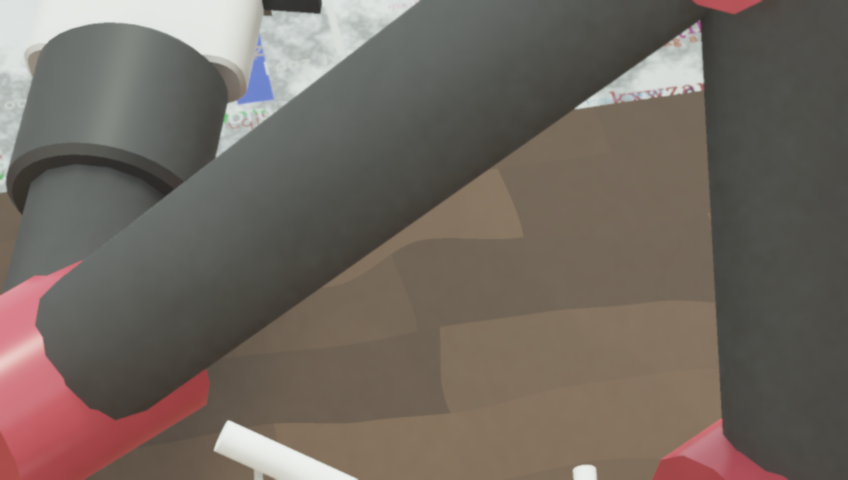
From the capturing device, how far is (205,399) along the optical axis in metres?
0.993

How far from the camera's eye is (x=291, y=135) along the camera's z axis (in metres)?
0.877

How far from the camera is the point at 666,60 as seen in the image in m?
2.607

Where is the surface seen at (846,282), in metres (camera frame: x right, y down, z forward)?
(0.127, 0.013, 0.862)

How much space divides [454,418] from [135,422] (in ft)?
0.599

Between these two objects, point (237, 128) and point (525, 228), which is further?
point (237, 128)

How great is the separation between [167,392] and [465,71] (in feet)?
0.619

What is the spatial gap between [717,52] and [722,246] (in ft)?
0.251

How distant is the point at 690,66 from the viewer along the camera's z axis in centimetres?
260.1

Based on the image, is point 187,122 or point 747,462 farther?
point 187,122

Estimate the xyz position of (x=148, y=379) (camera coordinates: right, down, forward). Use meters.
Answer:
(-0.091, 0.046, 0.943)

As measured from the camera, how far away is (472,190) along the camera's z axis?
1198mm

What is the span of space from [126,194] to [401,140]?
177mm

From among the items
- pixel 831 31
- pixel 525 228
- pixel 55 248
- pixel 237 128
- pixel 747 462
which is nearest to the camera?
pixel 831 31

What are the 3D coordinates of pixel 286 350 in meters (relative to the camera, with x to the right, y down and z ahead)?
(-0.055, 0.044, 1.140)

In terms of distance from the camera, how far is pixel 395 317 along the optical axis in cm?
115.1

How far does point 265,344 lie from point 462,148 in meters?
0.310

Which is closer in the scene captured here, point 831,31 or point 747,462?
point 831,31

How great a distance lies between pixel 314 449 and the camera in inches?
43.56

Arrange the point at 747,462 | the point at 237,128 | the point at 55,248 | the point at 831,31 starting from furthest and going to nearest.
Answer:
the point at 237,128, the point at 55,248, the point at 747,462, the point at 831,31

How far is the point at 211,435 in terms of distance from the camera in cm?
111.2

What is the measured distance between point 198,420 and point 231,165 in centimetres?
23.9

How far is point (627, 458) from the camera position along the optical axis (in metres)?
1.102
